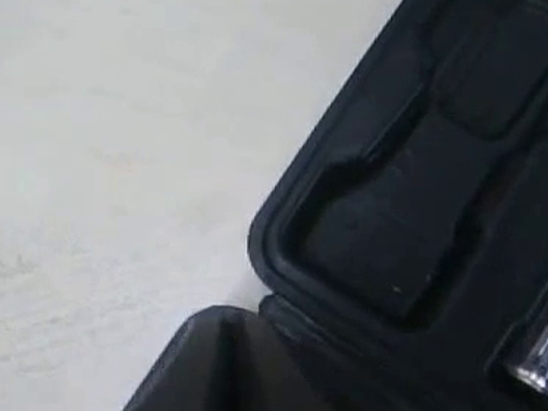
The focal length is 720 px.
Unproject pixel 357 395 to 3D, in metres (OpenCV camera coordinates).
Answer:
(0.021, 0.048, 0.186)

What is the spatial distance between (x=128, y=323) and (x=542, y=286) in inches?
4.55

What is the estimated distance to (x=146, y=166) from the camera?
0.743 feet

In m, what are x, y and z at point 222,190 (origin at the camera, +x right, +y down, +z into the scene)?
(-0.016, -0.005, 0.223)

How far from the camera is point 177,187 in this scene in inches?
8.83

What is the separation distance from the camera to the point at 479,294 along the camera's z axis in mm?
193

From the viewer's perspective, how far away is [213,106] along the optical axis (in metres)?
0.229

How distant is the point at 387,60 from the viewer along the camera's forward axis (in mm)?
205

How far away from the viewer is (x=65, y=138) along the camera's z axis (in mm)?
230

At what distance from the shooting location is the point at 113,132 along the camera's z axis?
9.04 inches

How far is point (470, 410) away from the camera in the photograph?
0.184 meters

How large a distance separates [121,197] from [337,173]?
0.227 ft

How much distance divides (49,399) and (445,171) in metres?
0.134

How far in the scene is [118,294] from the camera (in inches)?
8.62

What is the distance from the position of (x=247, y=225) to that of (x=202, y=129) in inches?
1.35

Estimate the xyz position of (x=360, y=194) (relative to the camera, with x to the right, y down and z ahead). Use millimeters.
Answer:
(25, -3, 214)

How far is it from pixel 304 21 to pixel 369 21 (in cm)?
2.0

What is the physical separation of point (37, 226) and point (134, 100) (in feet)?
0.167
